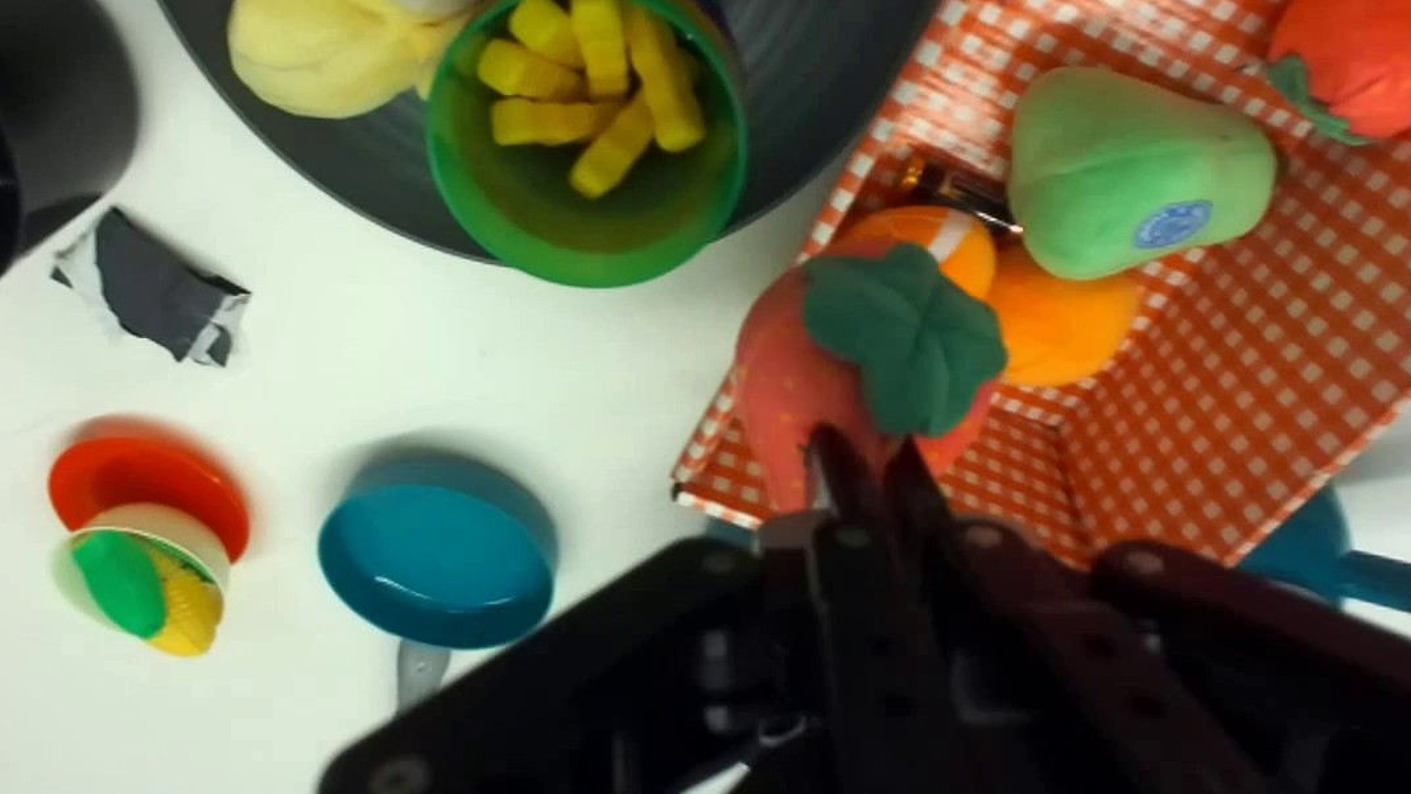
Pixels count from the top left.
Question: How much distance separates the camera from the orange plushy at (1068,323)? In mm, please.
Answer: 331

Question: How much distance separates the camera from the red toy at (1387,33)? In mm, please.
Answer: 264

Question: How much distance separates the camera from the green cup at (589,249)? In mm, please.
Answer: 266

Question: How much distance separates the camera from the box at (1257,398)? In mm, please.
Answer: 321

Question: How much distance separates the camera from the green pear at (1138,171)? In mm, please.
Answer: 281

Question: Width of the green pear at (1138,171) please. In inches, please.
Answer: 2.2

